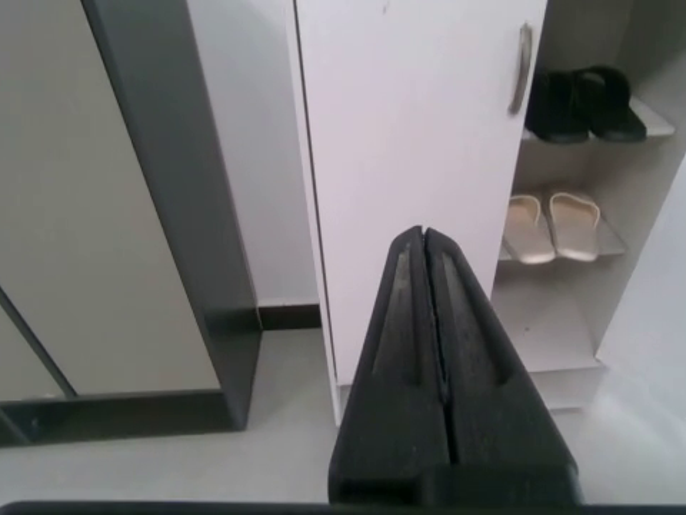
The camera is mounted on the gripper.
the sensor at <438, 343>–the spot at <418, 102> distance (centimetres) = Can't see any sensor.
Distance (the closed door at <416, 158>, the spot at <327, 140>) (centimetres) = 10.5
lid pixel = Not in the image.
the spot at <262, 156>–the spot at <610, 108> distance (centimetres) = 56.4
